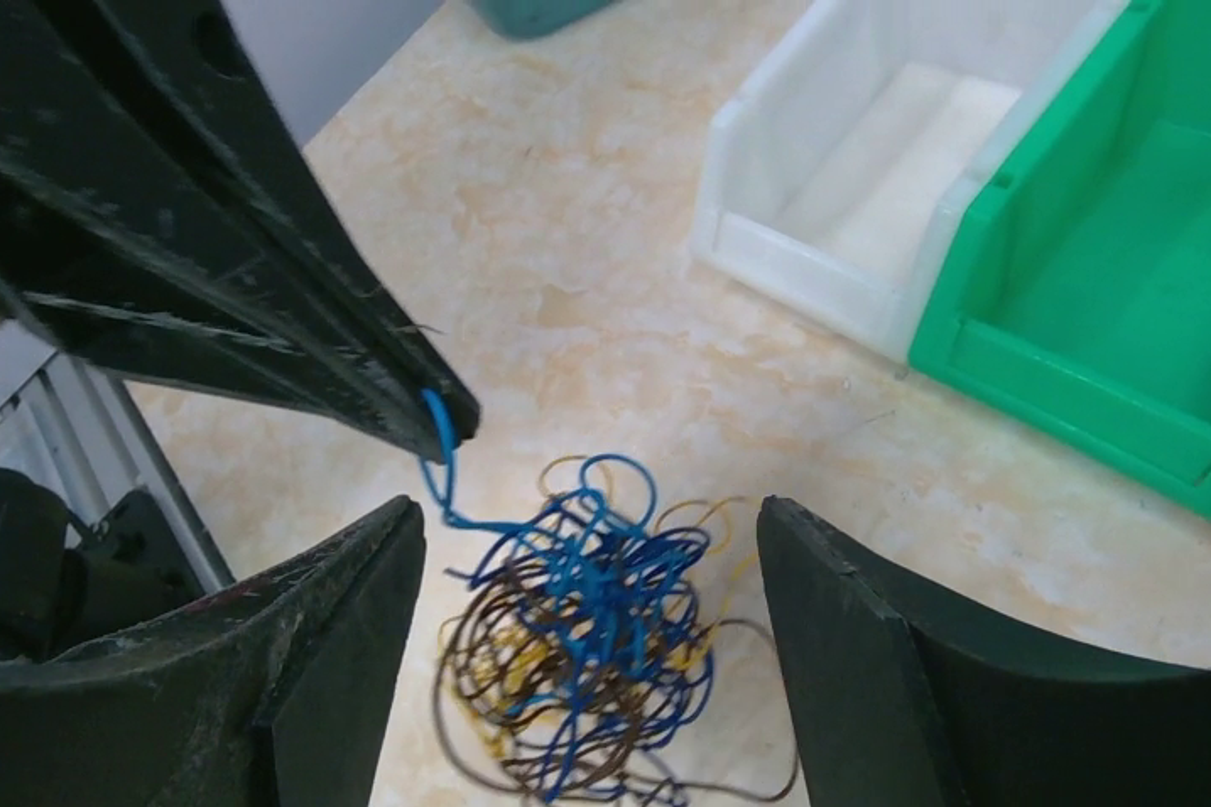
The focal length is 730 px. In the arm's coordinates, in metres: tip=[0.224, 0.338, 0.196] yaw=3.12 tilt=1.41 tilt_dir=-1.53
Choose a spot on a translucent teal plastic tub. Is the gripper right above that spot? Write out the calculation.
Translucent teal plastic tub: pixel (1127, 316)
Where the gripper would land: (762, 670)
Error right in the image ~ 0.166 m
Error up in the image ~ 0.126 m
Image right, in the arm's axes = (cos(yaw), sin(yaw)) = (cos(3.12), sin(3.12)) = (-1.000, 0.022)
Image up, in the arm's axes = (-sin(yaw), cos(yaw)) = (-0.022, -1.000)
Move = error right * image right + error up * image up = 0.166 * (-1.000, 0.022) + 0.126 * (-0.022, -1.000) = (-0.169, -0.122) m
Goal = tip + move = (0.224, 0.338) + (-0.169, -0.122) = (0.055, 0.216) m
Distance to move = sqrt((-0.169)**2 + (-0.122)**2) = 0.208 m
Lined up (within 0.02 m)? 0.208 >= 0.02, so no
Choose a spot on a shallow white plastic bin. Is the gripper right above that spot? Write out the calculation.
Shallow white plastic bin: pixel (874, 122)
Where the gripper would land: (762, 670)
Error right in the image ~ 0.091 m
Error up in the image ~ 0.269 m
Image right, in the arm's axes = (cos(yaw), sin(yaw)) = (cos(3.12), sin(3.12)) = (-1.000, 0.022)
Image up, in the arm's axes = (-sin(yaw), cos(yaw)) = (-0.022, -1.000)
Move = error right * image right + error up * image up = 0.091 * (-1.000, 0.022) + 0.269 * (-0.022, -1.000) = (-0.097, -0.267) m
Goal = tip + move = (0.224, 0.338) + (-0.097, -0.267) = (0.127, 0.071) m
Distance to move = sqrt((-0.097)**2 + (-0.267)**2) = 0.284 m
Lined up (within 0.02 m)? 0.284 >= 0.02, so no
